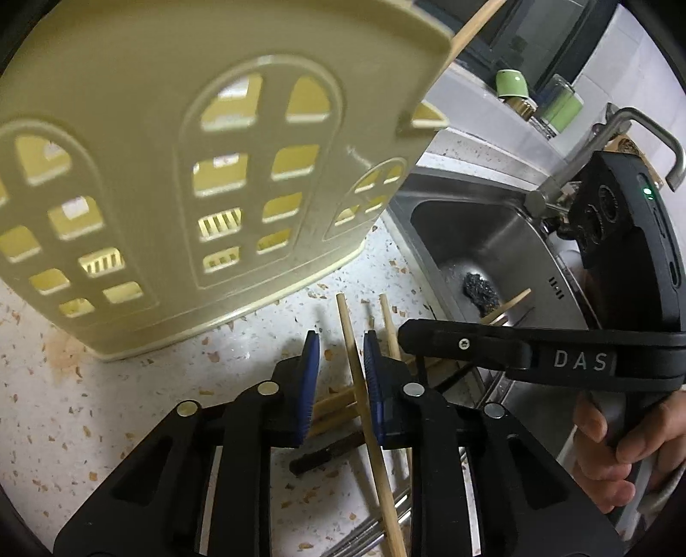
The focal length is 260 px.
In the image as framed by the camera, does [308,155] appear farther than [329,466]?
No

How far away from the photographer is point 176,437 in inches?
2.10

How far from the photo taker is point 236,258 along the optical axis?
9.3 centimetres

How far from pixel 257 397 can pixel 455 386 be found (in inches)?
5.35

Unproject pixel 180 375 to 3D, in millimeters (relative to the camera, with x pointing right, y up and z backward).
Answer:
(-78, -48, -108)

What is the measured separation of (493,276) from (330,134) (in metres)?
0.547

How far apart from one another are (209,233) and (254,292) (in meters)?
0.057

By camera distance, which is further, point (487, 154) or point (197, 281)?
point (487, 154)

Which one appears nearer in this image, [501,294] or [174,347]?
[174,347]

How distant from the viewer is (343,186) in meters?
0.096

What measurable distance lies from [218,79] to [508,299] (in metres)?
0.591

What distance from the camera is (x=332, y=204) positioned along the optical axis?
4.02 inches

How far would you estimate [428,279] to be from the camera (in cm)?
18.7

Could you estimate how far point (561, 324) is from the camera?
0.369 meters

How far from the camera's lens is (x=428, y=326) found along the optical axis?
0.412 ft

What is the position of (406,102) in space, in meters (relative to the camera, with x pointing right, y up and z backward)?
(0.022, 0.056, -0.069)

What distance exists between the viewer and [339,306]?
141 mm

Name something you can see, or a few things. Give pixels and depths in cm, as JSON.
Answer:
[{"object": "cream utensil holder", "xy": [150, 150], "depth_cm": 3.9}, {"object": "wooden chopstick", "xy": [350, 339], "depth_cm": 12.9}]
